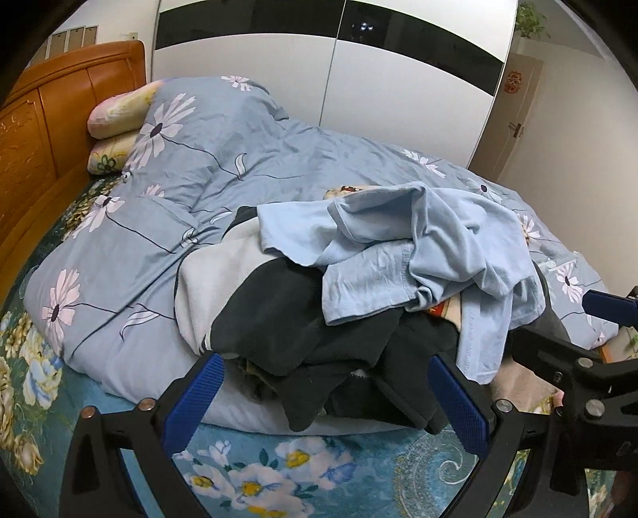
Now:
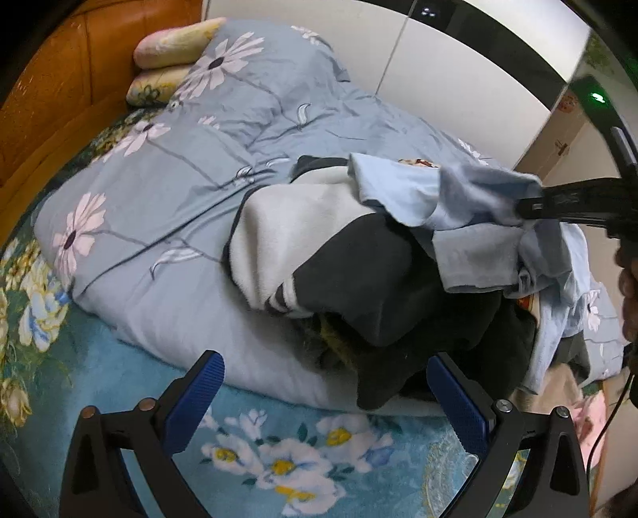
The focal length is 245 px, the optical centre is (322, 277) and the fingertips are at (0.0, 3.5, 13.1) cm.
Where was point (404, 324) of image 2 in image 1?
[298, 354]
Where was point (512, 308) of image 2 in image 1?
[424, 317]
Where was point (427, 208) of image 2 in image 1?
[324, 243]
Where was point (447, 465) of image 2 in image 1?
[420, 474]
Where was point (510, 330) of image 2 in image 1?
[422, 341]
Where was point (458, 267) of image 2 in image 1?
[337, 301]
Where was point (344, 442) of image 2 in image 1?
[304, 463]
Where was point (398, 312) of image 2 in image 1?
[293, 345]
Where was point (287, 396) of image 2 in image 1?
[241, 426]
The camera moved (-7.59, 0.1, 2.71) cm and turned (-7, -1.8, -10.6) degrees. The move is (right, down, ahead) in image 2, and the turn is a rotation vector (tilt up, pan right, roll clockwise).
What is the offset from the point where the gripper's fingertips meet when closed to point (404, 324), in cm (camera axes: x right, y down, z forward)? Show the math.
In image 1: (298, 354)
Lens distortion: small
Without the rotation = (298, 354) rotated by (7, 1.8, 10.6) degrees = (296, 317)
Disparity in x = 296 - 404 = -108 px
Pixels from centre = 296 - 322 = -26 px
Depth = (focal length * move right - pixels from centre * move ahead) / disparity = (245 * (-7.59) - (-26) * 2.71) / (-108) = (-1859.55 - (-70.46)) / (-108) = -1789.09 / (-108) = 16.6 cm
Right of the camera ~ 5.8 cm
Down from the camera ~ 3.4 cm
Offset = (right, down, depth) - fingertips = (5.8, 3.4, 16.6) - (0.0, 3.5, 13.1) = (5.8, -0.1, 3.5) cm
Between the fingers? no
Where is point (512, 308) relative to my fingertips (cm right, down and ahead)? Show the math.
In image 1: (424, 317)
Lens distortion: too large to triangulate
Depth ~ 15.6 cm
Right of the camera ~ 15.6 cm
Down from the camera ~ 2.6 cm
Offset = (right, down, depth) - fingertips = (15.6, 2.6, 15.6) - (0.0, 3.5, 13.1) = (15.6, -0.9, 2.5) cm
Between the fingers? no
